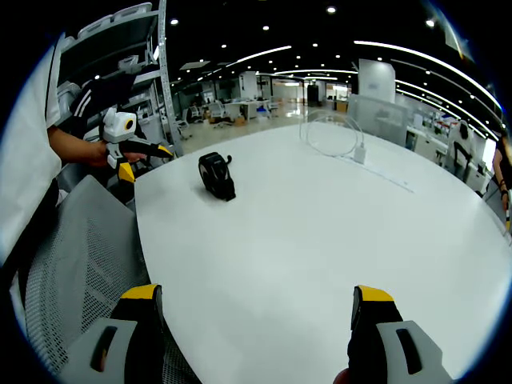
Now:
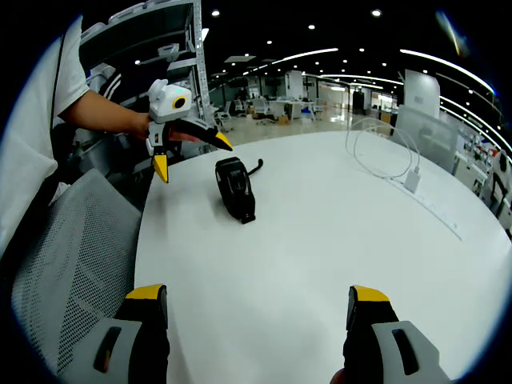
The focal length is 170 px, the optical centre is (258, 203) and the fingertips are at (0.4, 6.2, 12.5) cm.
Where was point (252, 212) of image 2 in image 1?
[233, 191]
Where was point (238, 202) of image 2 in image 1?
[221, 185]
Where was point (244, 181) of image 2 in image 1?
[224, 168]
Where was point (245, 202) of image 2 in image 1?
[226, 185]
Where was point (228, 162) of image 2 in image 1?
[209, 156]
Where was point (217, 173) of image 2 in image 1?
[201, 165]
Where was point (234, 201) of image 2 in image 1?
[218, 185]
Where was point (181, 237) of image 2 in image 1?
[178, 220]
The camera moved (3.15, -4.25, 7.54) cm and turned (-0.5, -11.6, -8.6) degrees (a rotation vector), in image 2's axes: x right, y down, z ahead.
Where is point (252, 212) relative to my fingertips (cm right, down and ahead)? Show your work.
Same point in image 1: (233, 191)
Lens distortion: small
Without the rotation = (233, 191) rotated by (0.5, 11.6, 8.6) degrees = (270, 189)
Shift in y = 189 - 212 = -23 px
Pixels from centre = 189 - 203 = -14 px
Depth = (focal length · move down - pixels from centre · move ahead) / shift = (170 · (-4.25) - (-14) · 7.54) / (-23) = (-722.5 - (-105.56)) / (-23) = -616.94 / (-23) = 26.8 cm
Right of the camera = (x - centre x) · depth / focal length = (252 - 258) · 26.8 / 170 = -0.9 cm
Down from the camera = (y - centre y) · depth / focal length = (212 - 203) · 26.8 / 170 = 1.4 cm
Offset = (right, down, depth) - fingertips = (-0.9, 1.4, 26.8) - (0.4, 6.2, 12.5) = (-1.3, -4.8, 14.3) cm
If I closed now, would that point be between the fingertips? no
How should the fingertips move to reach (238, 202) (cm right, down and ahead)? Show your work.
Same point in image 1: (221, 185)
Lens distortion: small
Without the rotation = (221, 185) rotated by (0.5, 11.6, 8.6) degrees = (259, 181)
Shift in x = 259 - 238 = 21 px
Pixels from centre = 259 - 258 = 1 px
Depth = (focal length · move right - pixels from centre · move ahead) / shift = (170 · 3.15 - 1 · 7.54) / 21 = (535.5 - 7.54) / 21 = 527.96 / 21 = 25.1 cm
Right of the camera = (x - centre x) · depth / focal length = (238 - 258) · 25.1 / 170 = -3.0 cm
Down from the camera = (y - centre y) · depth / focal length = (202 - 203) · 25.1 / 170 = -0.1 cm
Offset = (right, down, depth) - fingertips = (-3.0, -0.1, 25.1) - (0.4, 6.2, 12.5) = (-3.4, -6.3, 12.6) cm
If I closed now, would that point be between the fingertips? no
